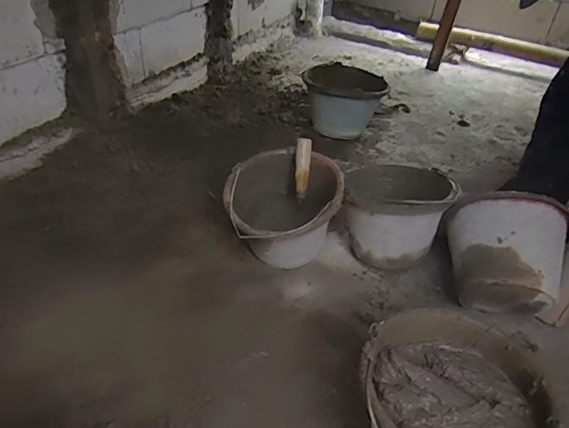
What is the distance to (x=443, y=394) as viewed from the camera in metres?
0.561

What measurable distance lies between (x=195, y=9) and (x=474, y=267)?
126.5cm

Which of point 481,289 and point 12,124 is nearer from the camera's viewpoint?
point 481,289

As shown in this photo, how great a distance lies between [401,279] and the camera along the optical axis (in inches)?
36.01

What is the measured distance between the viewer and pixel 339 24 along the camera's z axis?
2444 mm

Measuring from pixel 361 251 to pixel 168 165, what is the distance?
553mm

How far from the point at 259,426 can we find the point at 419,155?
3.151ft

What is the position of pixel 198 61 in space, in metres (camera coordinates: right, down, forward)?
(-0.310, -0.547, 1.603)

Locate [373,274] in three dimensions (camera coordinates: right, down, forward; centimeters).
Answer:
(18.4, 12.6, 92.3)

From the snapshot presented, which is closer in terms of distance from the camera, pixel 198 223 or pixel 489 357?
pixel 489 357

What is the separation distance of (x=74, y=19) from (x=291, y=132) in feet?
2.202

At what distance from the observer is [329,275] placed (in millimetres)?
915

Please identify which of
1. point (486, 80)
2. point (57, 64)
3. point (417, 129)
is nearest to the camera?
point (57, 64)

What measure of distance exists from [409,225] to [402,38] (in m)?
1.907

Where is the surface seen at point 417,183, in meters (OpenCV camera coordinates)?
(0.290, -0.067, 0.975)

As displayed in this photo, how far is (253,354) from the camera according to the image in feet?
2.451

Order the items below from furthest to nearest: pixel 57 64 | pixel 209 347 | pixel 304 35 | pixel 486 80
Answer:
1. pixel 304 35
2. pixel 486 80
3. pixel 57 64
4. pixel 209 347

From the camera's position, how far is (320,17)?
7.757 feet

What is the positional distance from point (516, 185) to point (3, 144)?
1.200 m

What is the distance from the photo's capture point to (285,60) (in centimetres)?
198.9

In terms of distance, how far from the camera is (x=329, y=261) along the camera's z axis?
94.2 centimetres

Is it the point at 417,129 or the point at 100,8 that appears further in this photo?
the point at 417,129

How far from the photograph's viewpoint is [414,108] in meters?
1.683
